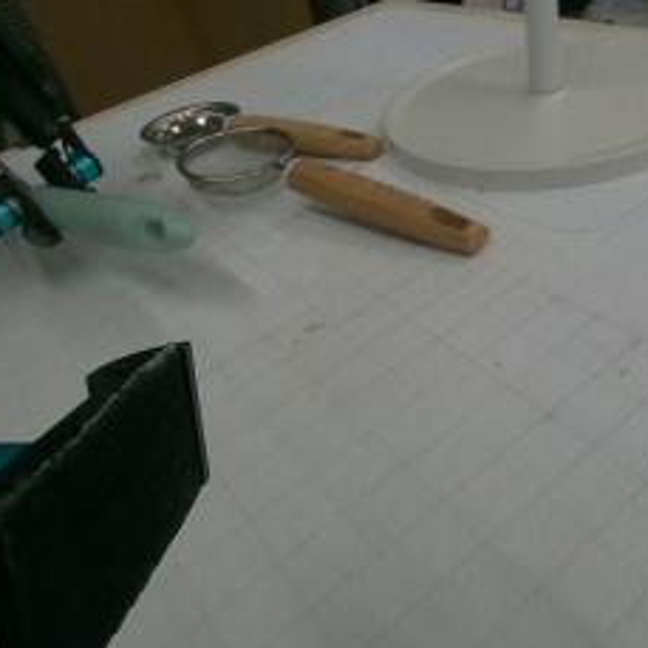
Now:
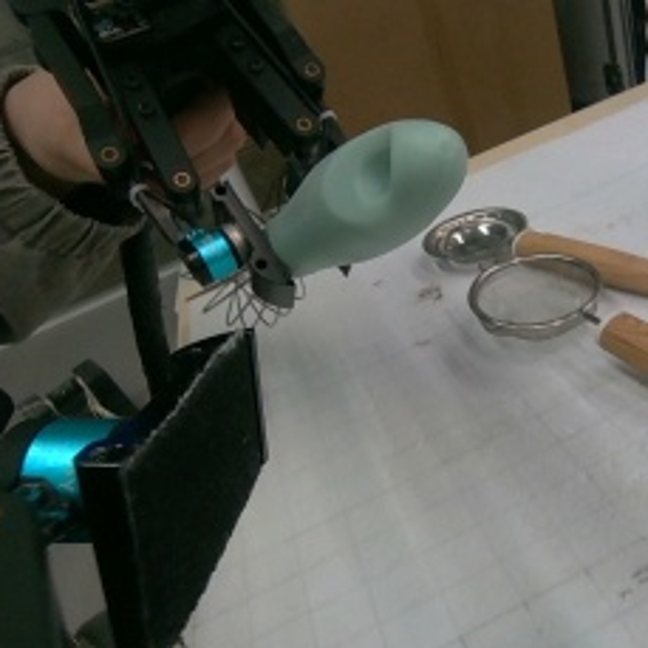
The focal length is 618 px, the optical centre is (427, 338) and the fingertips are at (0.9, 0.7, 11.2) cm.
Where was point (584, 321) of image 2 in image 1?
[279, 172]
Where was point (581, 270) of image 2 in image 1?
[280, 138]
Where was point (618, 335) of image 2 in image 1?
[301, 174]
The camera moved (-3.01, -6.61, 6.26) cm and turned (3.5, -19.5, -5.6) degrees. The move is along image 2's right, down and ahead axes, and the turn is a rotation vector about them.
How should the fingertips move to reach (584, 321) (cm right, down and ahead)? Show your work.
Same point in image 1: (279, 172)
Lens distortion: small
Without the rotation = (279, 172) rotated by (-3.5, 19.5, 5.6) degrees = (507, 212)
Shift in y = 212 - 321 = -109 px
Pixels from centre = 212 - 338 = -126 px
Depth = (focal length * move down - pixels from centre * move ahead) / shift = (618 * (-6.61) - (-126) * 6.26) / (-109) = (-4084.98 - (-788.76)) / (-109) = -3296.22 / (-109) = 30.2 cm
Right of the camera = (x - centre x) * depth / focal length = (584 - 427) * 30.2 / 618 = 7.7 cm
Down from the camera = (y - centre y) * depth / focal length = (321 - 338) * 30.2 / 618 = -0.8 cm
From the fingertips = (right, down, depth) - fingertips = (7.7, -0.8, 30.2) - (0.9, 0.7, 11.2) = (6.8, -1.5, 19.0) cm
Between the fingers? no
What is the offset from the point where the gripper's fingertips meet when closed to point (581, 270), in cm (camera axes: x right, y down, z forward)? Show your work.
Same point in image 1: (280, 138)
Lens distortion: small
Without the rotation = (280, 138) rotated by (-3.5, 19.5, 5.6) degrees = (511, 179)
Shift in y = 179 - 270 = -91 px
Pixels from centre = 179 - 338 = -159 px
Depth = (focal length * move down - pixels from centre * move ahead) / shift = (618 * (-6.61) - (-159) * 6.26) / (-91) = (-4084.98 - (-995.34)) / (-91) = -3089.64 / (-91) = 34.0 cm
Right of the camera = (x - centre x) * depth / focal length = (581 - 427) * 34.0 / 618 = 8.5 cm
Down from the camera = (y - centre y) * depth / focal length = (270 - 338) * 34.0 / 618 = -3.7 cm
From the fingertips = (right, down, depth) - fingertips = (8.5, -3.7, 34.0) - (0.9, 0.7, 11.2) = (7.6, -4.4, 22.8) cm
Between the fingers? no
